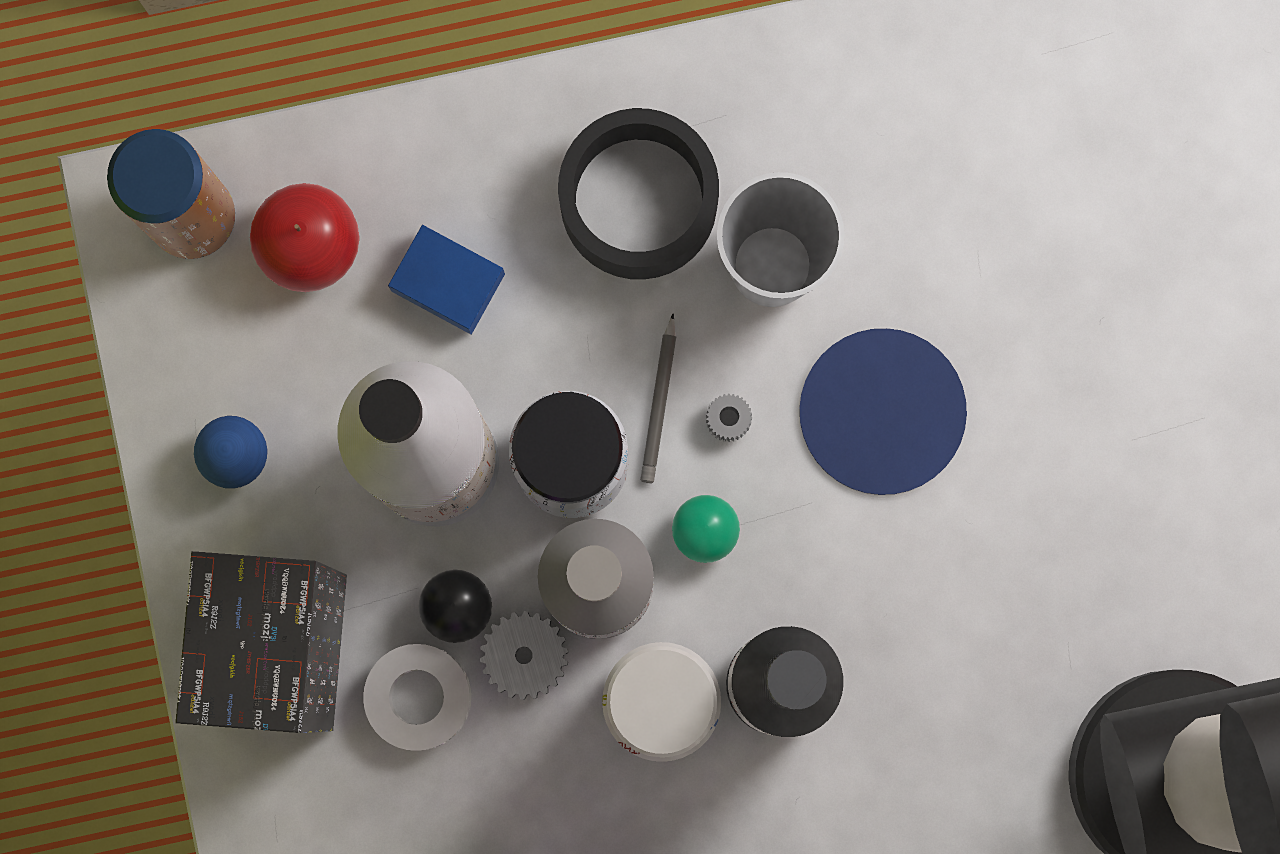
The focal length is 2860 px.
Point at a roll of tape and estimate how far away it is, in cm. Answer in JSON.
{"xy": [628, 131], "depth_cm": 169.0}
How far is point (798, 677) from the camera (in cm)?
145.5
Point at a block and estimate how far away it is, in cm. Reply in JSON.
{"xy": [446, 279], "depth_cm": 168.4}
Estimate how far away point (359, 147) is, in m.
1.718
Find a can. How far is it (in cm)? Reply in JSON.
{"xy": [171, 193], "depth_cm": 157.9}
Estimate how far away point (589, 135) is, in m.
1.669
